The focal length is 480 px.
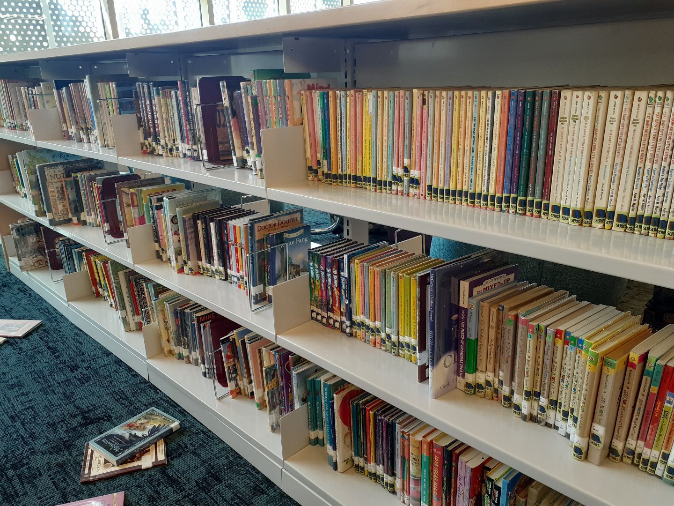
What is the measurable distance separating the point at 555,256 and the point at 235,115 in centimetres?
116

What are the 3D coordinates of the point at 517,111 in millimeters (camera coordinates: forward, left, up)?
(932, -349, 274)

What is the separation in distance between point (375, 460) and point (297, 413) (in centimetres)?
27

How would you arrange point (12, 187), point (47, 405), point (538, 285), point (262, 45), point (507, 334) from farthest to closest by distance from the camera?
point (12, 187)
point (47, 405)
point (262, 45)
point (538, 285)
point (507, 334)

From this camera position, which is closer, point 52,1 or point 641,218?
point 641,218

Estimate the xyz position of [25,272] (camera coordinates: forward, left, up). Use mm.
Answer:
(3225, 2084, -133)

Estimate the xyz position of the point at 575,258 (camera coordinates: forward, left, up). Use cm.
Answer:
(78, -39, -1)

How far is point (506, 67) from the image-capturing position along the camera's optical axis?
1.23m

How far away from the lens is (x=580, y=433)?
88cm

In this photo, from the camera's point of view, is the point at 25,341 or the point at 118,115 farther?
the point at 25,341

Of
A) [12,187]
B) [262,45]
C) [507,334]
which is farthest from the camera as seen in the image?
[12,187]

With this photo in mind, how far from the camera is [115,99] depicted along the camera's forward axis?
7.36 ft

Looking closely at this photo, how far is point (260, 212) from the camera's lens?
1930 mm

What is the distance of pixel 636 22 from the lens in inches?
39.9

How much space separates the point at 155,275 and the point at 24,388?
861mm

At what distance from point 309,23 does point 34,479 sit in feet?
5.60

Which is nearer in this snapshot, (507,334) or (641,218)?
(641,218)

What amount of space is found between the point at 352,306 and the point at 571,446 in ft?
2.05

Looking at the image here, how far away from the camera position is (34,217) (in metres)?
2.82

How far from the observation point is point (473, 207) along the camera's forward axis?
106 centimetres

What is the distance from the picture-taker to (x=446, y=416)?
3.37 feet

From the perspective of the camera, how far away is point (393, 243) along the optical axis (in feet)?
5.90

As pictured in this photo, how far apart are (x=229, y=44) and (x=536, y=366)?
141 cm
